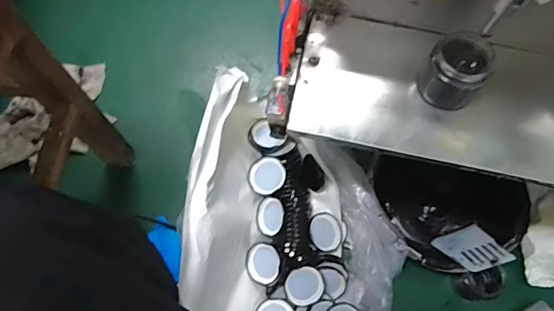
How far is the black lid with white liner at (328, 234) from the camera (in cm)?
74.3
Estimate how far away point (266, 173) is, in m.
0.737
